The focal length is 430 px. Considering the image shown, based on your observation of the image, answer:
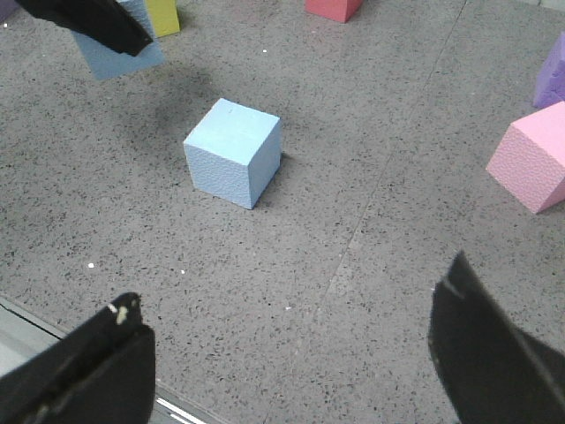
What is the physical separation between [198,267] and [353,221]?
13.7 centimetres

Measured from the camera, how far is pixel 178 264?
350 millimetres

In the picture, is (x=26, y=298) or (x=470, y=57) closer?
(x=26, y=298)

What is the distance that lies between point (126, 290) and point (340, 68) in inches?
13.30

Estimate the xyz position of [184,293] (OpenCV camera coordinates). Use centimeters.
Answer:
(-7.4, 7.1, 33.5)

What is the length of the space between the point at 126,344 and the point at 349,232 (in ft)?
0.932

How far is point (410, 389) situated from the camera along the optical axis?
29.4 cm

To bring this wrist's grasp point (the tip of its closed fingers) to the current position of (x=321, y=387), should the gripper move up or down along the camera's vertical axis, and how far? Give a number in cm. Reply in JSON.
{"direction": "down", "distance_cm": 9.3}

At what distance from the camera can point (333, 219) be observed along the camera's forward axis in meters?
0.377

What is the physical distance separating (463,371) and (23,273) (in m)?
0.347

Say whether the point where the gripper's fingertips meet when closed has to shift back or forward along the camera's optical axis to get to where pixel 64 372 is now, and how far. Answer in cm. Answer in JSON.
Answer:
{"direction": "back", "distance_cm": 3.9}

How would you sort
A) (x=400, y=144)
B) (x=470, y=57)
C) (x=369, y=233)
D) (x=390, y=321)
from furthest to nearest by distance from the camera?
(x=470, y=57) → (x=400, y=144) → (x=369, y=233) → (x=390, y=321)

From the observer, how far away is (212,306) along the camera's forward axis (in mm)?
329

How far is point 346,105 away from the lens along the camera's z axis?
468 mm

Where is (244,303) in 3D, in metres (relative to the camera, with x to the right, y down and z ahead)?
(-0.026, 0.077, 0.330)

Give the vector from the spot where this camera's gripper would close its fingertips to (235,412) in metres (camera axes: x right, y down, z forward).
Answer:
(-0.032, 0.105, 0.168)

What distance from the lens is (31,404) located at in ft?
0.222

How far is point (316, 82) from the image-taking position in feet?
1.610

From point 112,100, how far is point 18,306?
0.770 ft

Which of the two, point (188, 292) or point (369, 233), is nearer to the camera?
point (188, 292)

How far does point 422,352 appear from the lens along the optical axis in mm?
309

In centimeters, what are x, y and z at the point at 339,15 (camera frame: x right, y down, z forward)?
(7.6, -23.7, 55.8)

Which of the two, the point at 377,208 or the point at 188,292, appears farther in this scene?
the point at 377,208

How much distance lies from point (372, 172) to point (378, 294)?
4.90 inches

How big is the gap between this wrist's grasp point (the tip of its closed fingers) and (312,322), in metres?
0.214

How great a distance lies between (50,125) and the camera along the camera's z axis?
0.446 meters

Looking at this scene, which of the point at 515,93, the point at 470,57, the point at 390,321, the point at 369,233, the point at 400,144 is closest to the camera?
the point at 390,321
